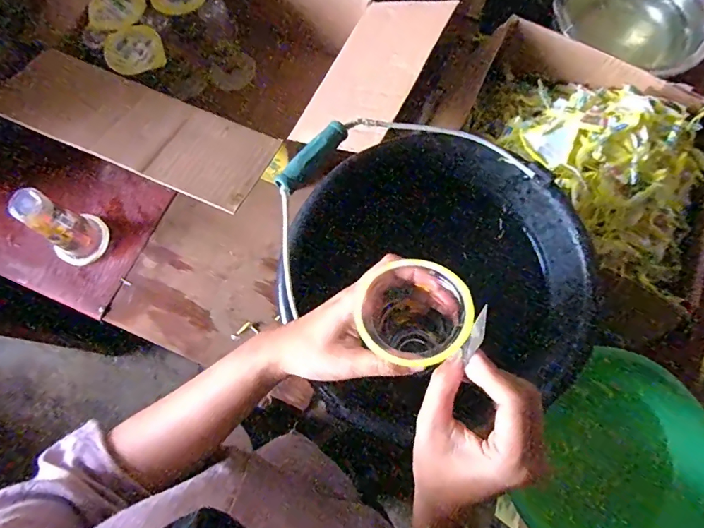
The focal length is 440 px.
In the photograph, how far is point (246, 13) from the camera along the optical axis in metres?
0.613

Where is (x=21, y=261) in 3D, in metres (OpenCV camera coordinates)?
(-0.458, -0.003, 0.581)

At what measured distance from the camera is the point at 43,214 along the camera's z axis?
50.1 cm

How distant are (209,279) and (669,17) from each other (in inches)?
30.53

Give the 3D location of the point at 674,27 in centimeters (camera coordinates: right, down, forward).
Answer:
(47.4, -35.0, 69.3)

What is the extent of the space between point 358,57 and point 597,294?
389 millimetres

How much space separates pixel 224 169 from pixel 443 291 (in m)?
0.289

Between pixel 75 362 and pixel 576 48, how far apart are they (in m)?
1.302

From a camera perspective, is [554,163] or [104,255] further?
[104,255]

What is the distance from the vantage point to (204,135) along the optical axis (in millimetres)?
496

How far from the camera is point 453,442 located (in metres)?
0.271

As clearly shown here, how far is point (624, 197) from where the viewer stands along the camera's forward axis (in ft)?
1.756

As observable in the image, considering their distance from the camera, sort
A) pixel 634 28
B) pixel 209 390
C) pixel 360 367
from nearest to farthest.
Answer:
pixel 360 367 < pixel 209 390 < pixel 634 28

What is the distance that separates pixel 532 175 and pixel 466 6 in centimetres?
49.2

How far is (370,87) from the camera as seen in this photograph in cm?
50.9

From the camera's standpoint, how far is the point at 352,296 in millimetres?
305

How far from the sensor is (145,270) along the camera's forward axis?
59.0 centimetres

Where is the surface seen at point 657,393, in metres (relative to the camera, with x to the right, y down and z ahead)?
(0.353, 0.151, 0.543)

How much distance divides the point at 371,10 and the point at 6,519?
61.4cm

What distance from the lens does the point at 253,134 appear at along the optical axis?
49.8cm

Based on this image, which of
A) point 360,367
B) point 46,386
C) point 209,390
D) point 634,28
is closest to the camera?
point 360,367

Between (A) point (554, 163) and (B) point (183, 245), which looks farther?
(B) point (183, 245)

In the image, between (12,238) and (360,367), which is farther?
(12,238)
